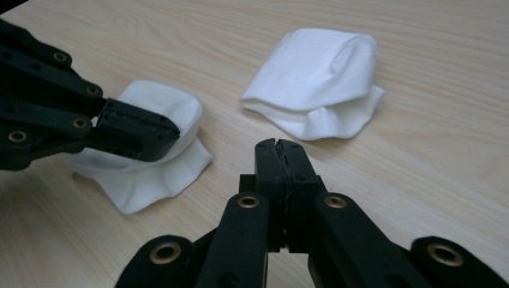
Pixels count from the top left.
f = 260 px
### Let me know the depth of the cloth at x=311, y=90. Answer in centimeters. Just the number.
18.2

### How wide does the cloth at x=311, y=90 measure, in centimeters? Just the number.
8.9

